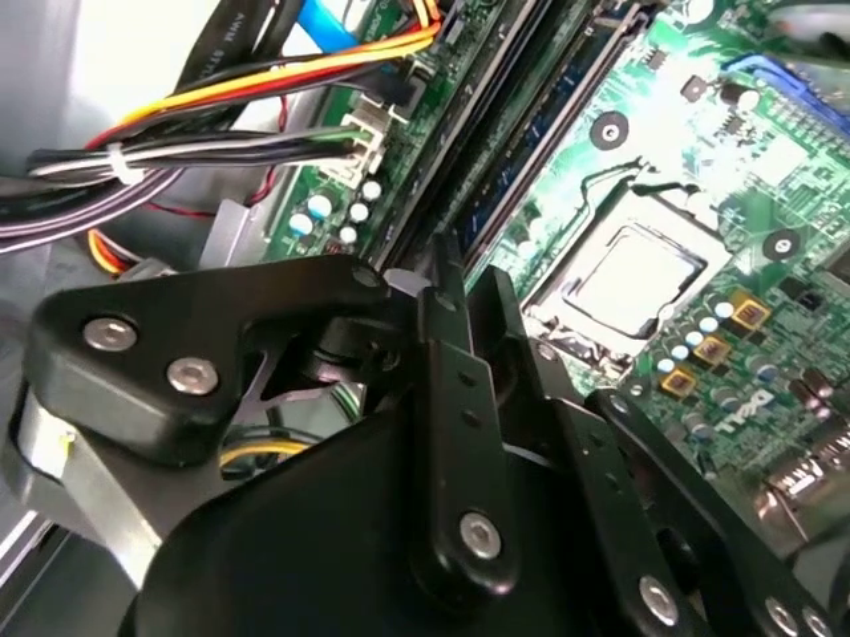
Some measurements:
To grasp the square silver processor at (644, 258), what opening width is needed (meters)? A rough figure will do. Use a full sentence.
The physical width of the square silver processor at (644, 258) comes out to 0.06 meters.
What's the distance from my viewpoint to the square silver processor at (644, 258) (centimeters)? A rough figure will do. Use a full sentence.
The camera is separated from the square silver processor at (644, 258) by 18 centimeters.
